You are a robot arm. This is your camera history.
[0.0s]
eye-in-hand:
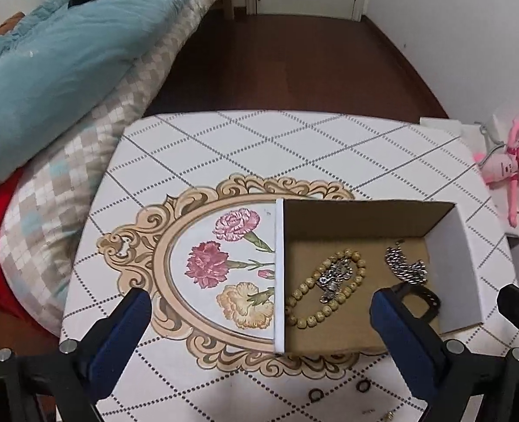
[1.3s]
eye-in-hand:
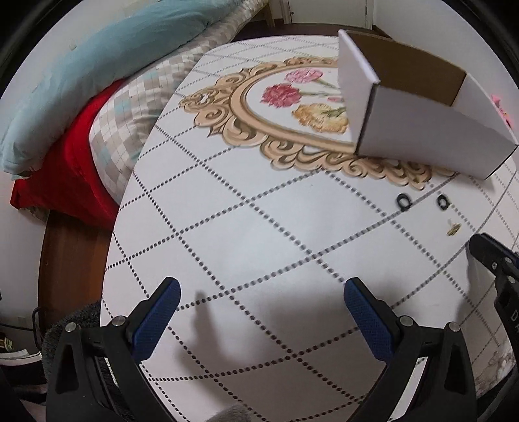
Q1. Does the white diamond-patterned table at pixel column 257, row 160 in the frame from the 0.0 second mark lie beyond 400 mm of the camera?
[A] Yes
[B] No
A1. B

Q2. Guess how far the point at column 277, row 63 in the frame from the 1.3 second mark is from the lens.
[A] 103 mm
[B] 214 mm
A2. B

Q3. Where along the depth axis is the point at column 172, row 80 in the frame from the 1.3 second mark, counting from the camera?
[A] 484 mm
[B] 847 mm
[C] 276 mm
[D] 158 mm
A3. C

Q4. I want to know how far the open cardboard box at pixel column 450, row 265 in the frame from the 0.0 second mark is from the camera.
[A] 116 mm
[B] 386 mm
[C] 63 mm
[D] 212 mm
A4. D

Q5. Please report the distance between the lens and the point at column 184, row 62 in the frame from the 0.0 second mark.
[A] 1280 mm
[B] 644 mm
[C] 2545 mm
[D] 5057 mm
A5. A

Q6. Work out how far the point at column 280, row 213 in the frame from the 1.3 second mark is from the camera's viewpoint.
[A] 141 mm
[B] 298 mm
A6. A

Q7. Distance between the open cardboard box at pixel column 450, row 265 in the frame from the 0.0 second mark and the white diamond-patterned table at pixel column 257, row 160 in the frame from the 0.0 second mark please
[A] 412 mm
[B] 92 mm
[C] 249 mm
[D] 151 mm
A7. C

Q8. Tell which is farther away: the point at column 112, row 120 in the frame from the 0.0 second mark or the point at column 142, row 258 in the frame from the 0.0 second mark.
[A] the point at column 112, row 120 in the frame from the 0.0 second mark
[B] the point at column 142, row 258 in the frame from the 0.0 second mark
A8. A

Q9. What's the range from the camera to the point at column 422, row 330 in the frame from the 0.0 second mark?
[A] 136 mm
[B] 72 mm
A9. B

